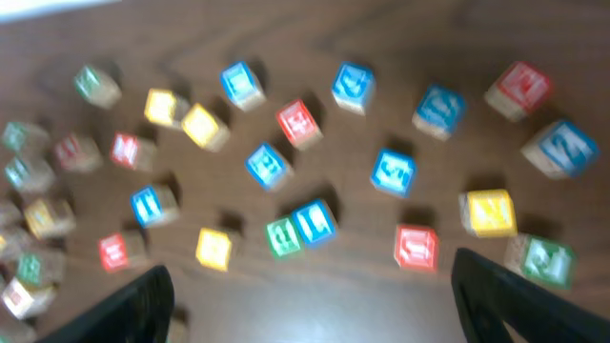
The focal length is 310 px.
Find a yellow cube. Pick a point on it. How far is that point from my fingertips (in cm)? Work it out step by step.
Where the fingertips would meet: at (301, 283), depth ≈ 9.5 cm
Yellow cube: at (214, 244), depth ≈ 30.0 cm
Ahead = object depth − fingertip depth = 30.0 − 9.5 = 20.5 cm
Right of the fingertips ≈ -8.4 cm
Down from the fingertips ≈ 3.7 cm
Straight-line distance = √(ahead² + right² + down²) = √(20.5² + (-8.4)² + 3.7²) = 22.5 cm
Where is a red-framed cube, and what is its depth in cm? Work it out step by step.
Position in the image: (416, 244)
Edge pixels: (394, 246), (438, 250)
Size in the image = √((438 − 394)² + (250 − 246)²) = 44 px
Actual size ≈ 3.5 cm
Depth = focal length × actual size / size in the image = 310 × 3.5 / 44 = 24.7 cm
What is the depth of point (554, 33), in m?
0.28
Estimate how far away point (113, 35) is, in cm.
39.6
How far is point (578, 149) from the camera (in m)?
0.24
